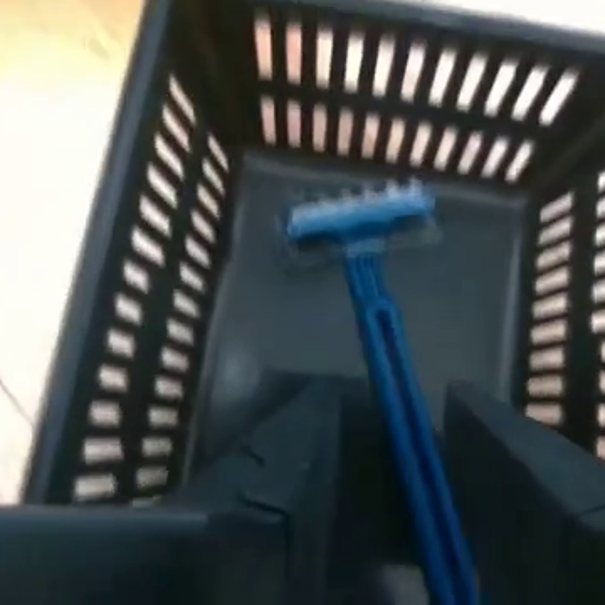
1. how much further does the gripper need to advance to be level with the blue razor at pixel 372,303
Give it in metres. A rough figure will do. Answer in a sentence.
The remaining forward travel before the fingers are even with the blue razor at pixel 372,303 is 0.04 m.
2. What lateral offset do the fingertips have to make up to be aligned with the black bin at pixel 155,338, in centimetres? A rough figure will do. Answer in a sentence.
The horizontal offset in the image from the tool tip to the black bin at pixel 155,338 is 5 cm to the left.
